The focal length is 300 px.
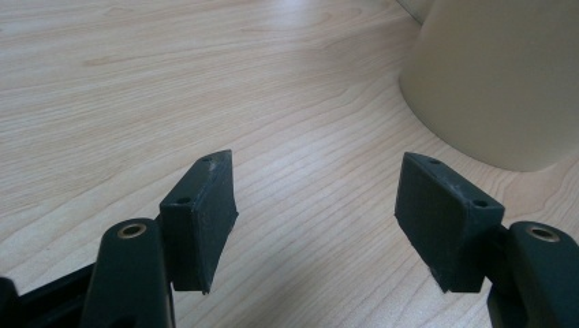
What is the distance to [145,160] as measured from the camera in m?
0.153

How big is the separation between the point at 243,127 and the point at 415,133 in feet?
0.385

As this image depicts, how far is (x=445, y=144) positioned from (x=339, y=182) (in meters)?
0.091

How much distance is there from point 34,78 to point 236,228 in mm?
153

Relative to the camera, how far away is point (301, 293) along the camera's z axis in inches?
5.02

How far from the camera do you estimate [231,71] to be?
0.209 m

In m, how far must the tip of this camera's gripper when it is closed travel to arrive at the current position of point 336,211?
0.048

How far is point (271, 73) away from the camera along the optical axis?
0.216m

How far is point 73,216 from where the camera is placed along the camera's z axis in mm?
130

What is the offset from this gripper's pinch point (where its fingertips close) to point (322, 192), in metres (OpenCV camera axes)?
(0.009, 0.008, 0.048)

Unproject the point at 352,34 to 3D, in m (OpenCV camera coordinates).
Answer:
(0.058, -0.119, 0.272)

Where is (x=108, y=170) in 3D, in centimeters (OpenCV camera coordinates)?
(-9.0, 0.3, 14.6)

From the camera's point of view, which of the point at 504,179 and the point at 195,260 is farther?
the point at 504,179

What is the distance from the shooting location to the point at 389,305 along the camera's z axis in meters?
0.131

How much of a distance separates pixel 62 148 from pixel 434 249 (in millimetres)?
172

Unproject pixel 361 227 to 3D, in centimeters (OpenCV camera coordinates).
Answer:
(3.7, 3.2, 15.2)

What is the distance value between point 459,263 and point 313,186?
0.094 m

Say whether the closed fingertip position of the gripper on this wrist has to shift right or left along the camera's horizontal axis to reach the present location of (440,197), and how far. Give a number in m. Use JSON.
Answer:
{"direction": "right", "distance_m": 0.031}

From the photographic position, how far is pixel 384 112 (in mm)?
211

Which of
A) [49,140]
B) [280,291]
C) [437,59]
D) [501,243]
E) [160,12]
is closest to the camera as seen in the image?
[501,243]

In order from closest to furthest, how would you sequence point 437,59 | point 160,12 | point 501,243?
point 501,243 < point 437,59 < point 160,12

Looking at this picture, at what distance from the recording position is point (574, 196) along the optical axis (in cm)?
19.5

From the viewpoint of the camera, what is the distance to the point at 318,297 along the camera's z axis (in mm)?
128

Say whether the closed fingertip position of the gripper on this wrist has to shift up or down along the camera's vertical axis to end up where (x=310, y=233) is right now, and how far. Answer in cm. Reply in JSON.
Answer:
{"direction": "down", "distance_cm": 2.6}

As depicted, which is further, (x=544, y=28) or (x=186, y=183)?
(x=544, y=28)

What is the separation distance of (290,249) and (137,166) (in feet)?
0.288
